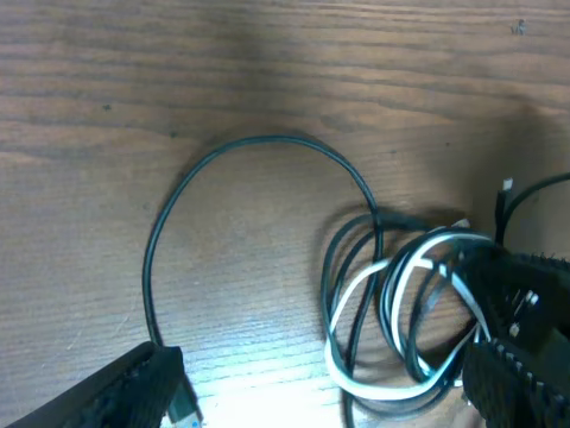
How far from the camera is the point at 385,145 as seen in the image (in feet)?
0.870

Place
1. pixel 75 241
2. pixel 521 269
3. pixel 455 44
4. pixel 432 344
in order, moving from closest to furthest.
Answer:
pixel 521 269
pixel 75 241
pixel 432 344
pixel 455 44

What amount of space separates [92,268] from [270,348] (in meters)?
0.116

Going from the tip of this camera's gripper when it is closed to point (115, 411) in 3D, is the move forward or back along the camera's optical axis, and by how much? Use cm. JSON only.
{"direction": "back", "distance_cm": 2.2}

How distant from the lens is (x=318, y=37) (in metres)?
0.265

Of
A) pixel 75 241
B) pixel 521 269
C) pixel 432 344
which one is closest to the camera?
pixel 521 269

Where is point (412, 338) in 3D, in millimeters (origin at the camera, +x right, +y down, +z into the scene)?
(86, 84, 252)

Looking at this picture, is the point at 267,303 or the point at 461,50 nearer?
the point at 267,303

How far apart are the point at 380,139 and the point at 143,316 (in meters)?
0.190

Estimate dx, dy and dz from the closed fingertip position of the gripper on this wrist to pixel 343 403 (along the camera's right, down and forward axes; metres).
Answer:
(0.030, 0.090, 0.153)

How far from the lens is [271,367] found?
0.797ft

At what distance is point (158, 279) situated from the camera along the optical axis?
238 mm

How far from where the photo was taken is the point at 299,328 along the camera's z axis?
0.247 m

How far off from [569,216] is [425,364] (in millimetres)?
166

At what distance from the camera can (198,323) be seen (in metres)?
0.239

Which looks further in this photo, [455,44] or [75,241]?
[455,44]

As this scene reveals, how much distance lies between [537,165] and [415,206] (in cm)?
11.1

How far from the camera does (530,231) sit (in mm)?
276

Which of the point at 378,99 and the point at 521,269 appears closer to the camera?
the point at 521,269

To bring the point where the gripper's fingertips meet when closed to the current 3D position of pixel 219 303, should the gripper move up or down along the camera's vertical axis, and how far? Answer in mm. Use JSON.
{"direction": "down", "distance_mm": 21}

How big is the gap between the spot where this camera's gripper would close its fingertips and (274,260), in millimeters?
154

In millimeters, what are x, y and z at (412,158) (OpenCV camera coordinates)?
(91, -39, 267)

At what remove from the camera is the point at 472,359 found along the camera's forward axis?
0.088m

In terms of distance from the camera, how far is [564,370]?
157 millimetres

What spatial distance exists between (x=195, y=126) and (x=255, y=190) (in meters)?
0.055

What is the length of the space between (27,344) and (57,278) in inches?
1.50

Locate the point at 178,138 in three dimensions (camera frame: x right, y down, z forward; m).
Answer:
(-0.065, -0.047, 0.247)
